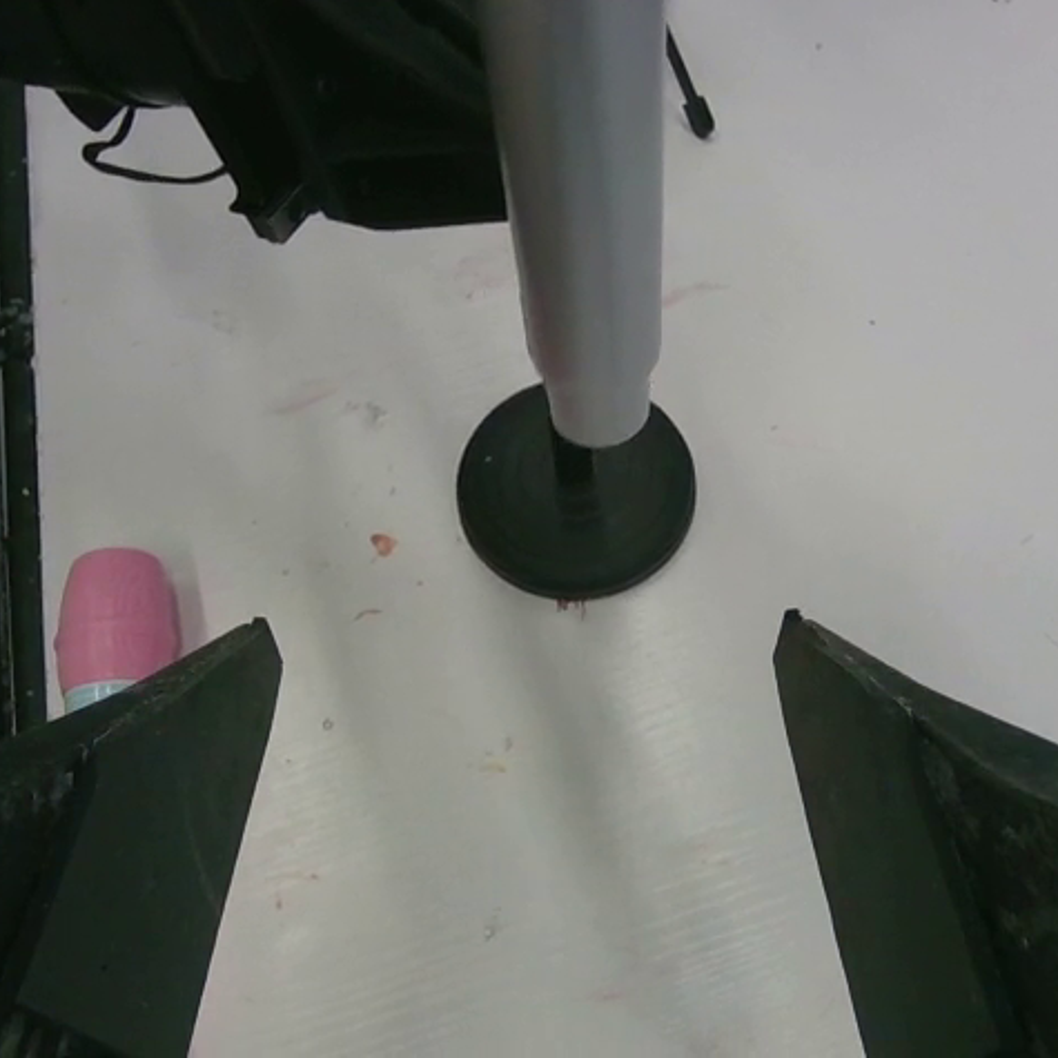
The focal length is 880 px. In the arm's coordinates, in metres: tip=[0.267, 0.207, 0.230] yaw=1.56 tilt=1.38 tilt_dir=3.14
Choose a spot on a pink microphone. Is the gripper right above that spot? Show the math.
Pink microphone: at (116, 635)
Going straight down, the gripper lands at: (563, 851)
Error right in the image ≈ -0.177 m
Error up in the image ≈ 0.078 m
Image right, in the arm's axes = (cos(yaw), sin(yaw)) = (cos(1.56), sin(1.56)) = (0.011, 1.000)
Image up, in the arm's axes = (-sin(yaw), cos(yaw)) = (-1.000, 0.011)
Move = error right · image right + error up · image up = -0.177 · (0.011, 1.000) + 0.078 · (-1.000, 0.011) = (-0.080, -0.176) m
New position = tip + move = (0.267, 0.207) + (-0.080, -0.176) = (0.187, 0.031) m
Length of the move = √((-0.080)² + (-0.176)²) = 0.193 m
Lined up (within 0.02 m)? 0.193 ≥ 0.02, so no
